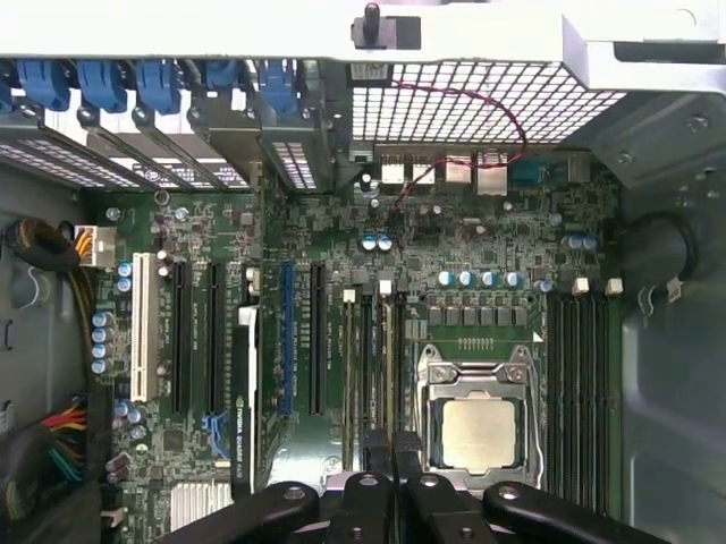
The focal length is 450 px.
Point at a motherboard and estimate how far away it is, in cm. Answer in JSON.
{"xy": [276, 325], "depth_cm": 23.0}
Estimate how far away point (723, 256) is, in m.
0.202
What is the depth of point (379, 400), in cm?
27.0
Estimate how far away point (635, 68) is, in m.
0.142
